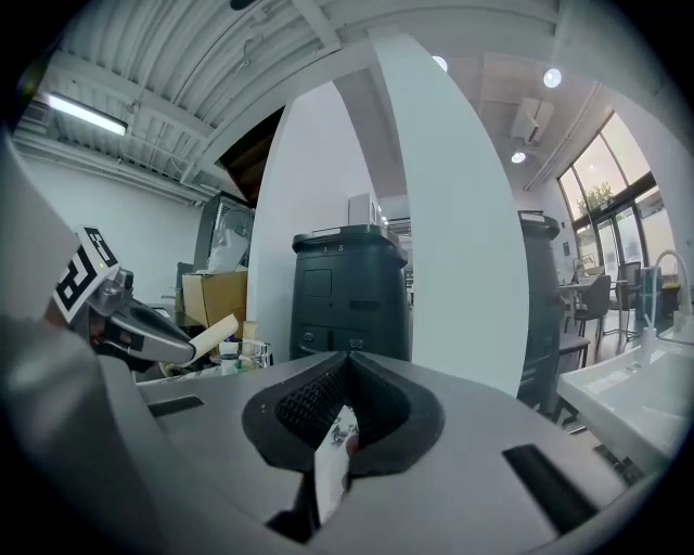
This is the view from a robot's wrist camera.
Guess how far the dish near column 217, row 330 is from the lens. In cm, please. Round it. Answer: About 17 centimeters.
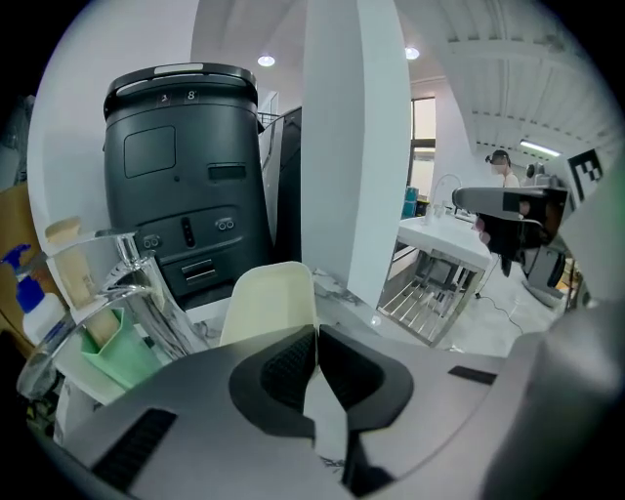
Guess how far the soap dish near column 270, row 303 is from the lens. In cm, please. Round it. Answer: About 14 centimeters.
